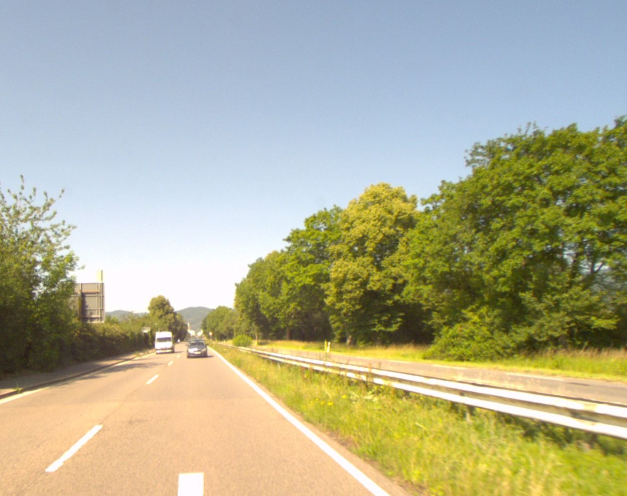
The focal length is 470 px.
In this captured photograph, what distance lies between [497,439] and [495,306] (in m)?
22.9

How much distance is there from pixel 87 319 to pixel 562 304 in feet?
95.6

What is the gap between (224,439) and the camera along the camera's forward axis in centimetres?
888

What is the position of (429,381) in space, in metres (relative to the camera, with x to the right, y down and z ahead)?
(5.93, 7.34, 27.05)

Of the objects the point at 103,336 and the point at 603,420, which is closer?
the point at 603,420

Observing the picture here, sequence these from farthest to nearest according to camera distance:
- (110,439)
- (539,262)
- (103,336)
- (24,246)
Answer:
(103,336) > (539,262) > (24,246) > (110,439)

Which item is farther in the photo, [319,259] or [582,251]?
[319,259]

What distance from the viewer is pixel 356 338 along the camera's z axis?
50804mm

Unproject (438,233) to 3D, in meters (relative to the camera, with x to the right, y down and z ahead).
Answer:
(7.73, -0.65, 35.88)

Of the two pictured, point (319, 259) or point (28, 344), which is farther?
point (319, 259)

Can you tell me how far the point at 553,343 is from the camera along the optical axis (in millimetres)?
26338

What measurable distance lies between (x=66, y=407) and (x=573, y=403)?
55.0ft

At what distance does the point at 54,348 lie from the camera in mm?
22081

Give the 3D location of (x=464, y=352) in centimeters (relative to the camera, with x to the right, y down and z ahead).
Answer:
(860, 648, 3090)

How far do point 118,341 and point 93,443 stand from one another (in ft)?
134

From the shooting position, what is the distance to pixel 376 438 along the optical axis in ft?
27.9

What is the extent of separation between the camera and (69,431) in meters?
7.69

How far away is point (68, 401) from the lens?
11802 mm

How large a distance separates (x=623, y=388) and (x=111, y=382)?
19853mm

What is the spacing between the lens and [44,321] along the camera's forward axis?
21.1 meters

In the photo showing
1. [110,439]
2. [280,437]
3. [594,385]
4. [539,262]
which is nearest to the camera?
[110,439]

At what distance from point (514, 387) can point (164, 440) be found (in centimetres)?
2008

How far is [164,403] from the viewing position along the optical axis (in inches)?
445
